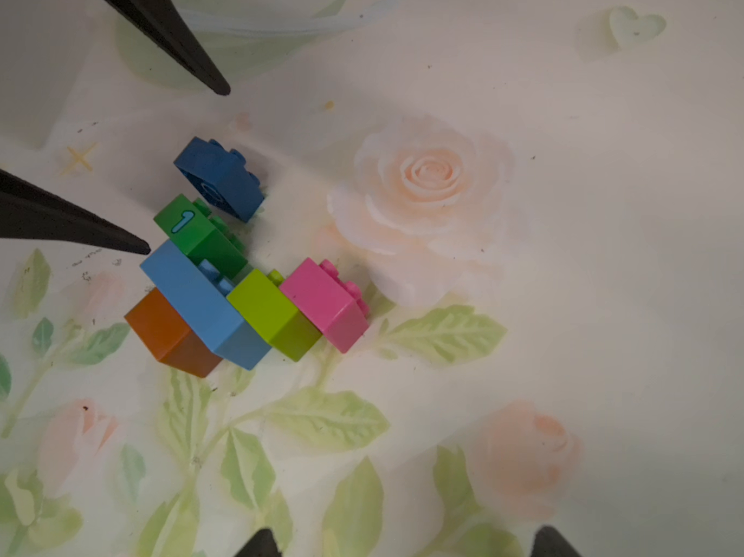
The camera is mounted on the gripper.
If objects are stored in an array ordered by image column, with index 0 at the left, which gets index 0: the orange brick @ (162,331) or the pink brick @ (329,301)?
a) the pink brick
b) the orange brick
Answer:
b) the orange brick
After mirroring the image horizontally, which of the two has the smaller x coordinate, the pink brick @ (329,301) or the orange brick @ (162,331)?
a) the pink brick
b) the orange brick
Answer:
a) the pink brick
